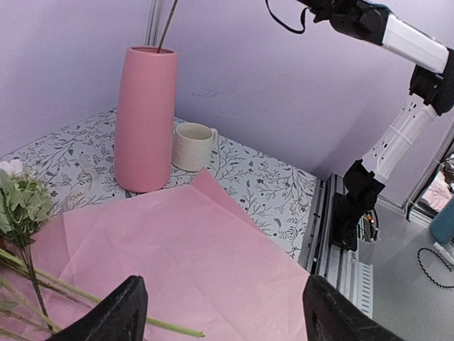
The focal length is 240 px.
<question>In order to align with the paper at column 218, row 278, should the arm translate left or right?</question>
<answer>I'm going with left.</answer>
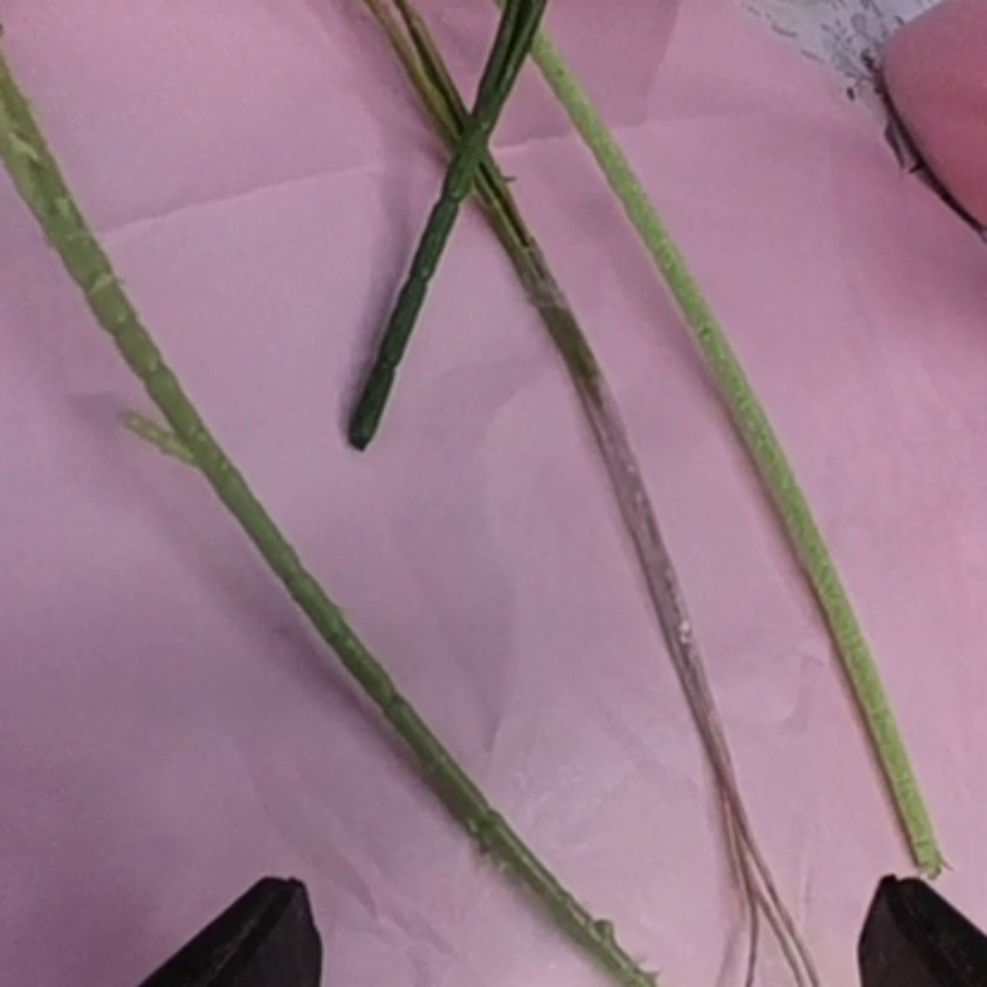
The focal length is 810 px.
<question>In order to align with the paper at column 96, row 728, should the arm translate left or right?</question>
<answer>I'm going with left.</answer>
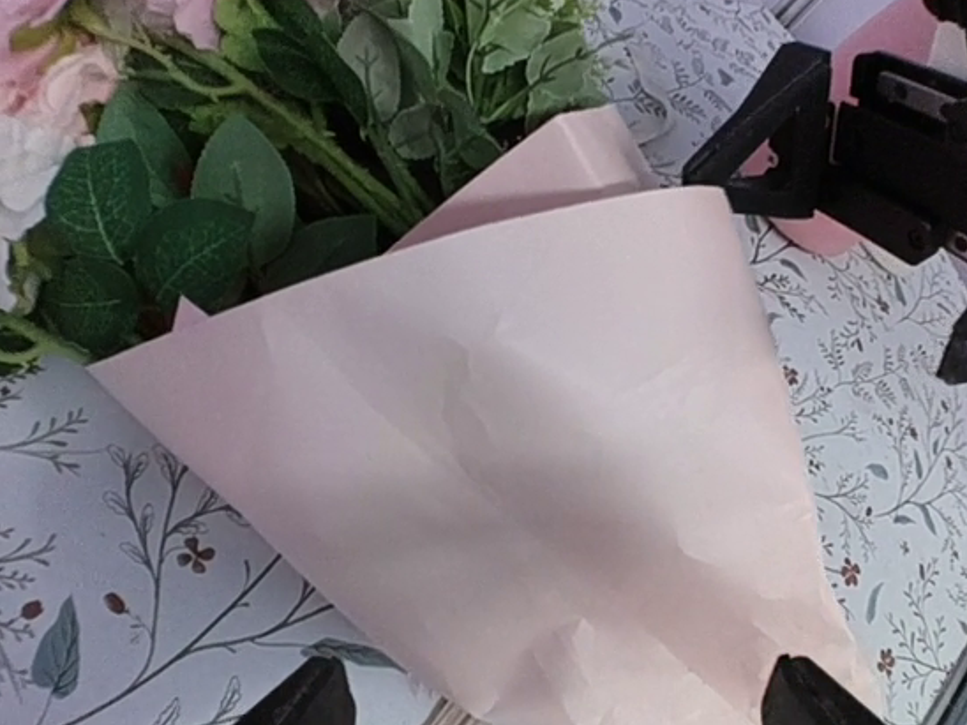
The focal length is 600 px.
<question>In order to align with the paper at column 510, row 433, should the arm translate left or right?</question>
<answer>I'm going with left.</answer>
